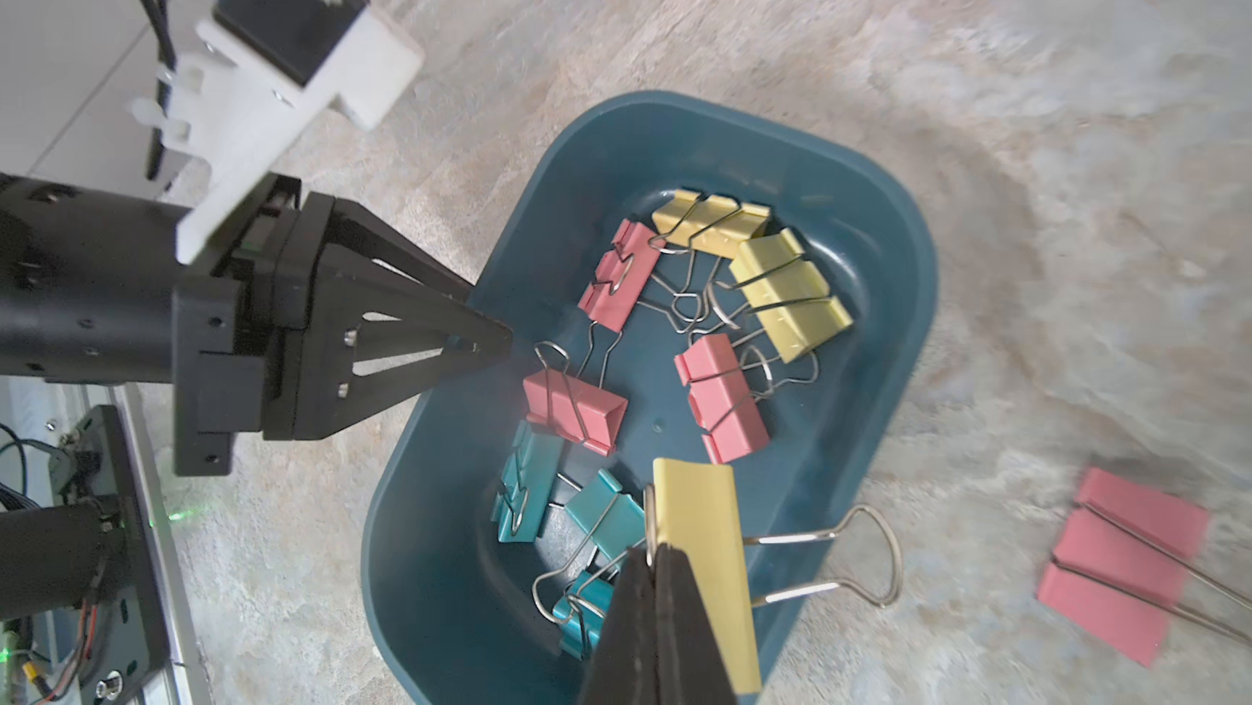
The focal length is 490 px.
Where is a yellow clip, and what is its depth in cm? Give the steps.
Location: (708, 224)
Endpoints: (702, 251), (716, 195)
Size in pixels = √((716 - 702)² + (251 - 195)²) = 58 px
Actual size ≈ 2.8 cm
Distance = focal length · actual size / size in pixels = 490 · 2.8 / 58 = 23.7 cm
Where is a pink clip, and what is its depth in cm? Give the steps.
Location: (626, 264)
Endpoints: (597, 322), (646, 226)
Size in pixels = √((646 - 597)² + (322 - 226)²) = 108 px
Actual size ≈ 5.1 cm
Distance = focal length · actual size / size in pixels = 490 · 5.1 / 108 = 23.1 cm
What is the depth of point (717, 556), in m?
0.089
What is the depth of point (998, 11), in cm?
22.5
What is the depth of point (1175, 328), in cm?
18.3
